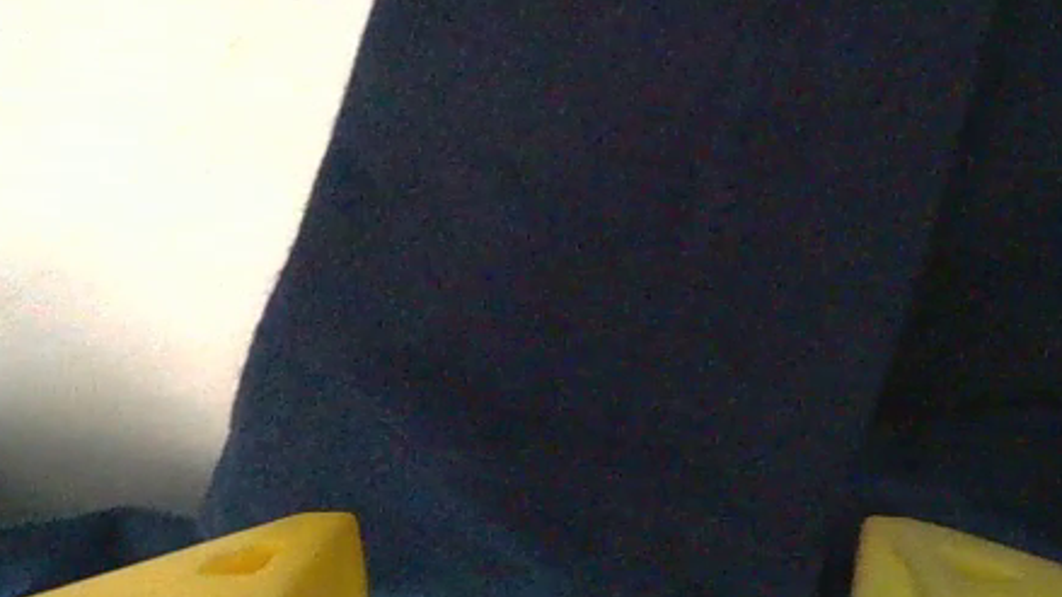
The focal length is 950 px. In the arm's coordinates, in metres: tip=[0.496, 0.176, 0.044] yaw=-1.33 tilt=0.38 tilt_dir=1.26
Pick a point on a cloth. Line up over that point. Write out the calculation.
Cloth: at (857, 126)
Where the gripper would land: (648, 496)
Gap right in the picture ≈ 0.019 m
Gap up in the picture ≈ 0.041 m
Picture right, in the arm's axes = (cos(yaw), sin(yaw)) = (cos(-1.33), sin(-1.33)) = (0.238, -0.971)
Picture up, in the arm's axes = (-sin(yaw), cos(yaw)) = (0.971, 0.238)
Move = gap right × picture right + gap up × picture up = 0.019 × (0.238, -0.971) + 0.041 × (0.971, 0.238) = (0.044, -0.009) m
Target = tip + move = (0.496, 0.176) + (0.044, -0.009) = (0.540, 0.167) m
Length of the move = √(0.044² + (-0.009)²) = 0.045 m
Lined up already (within 0.02 m)? 0.045 ≥ 0.02, so no
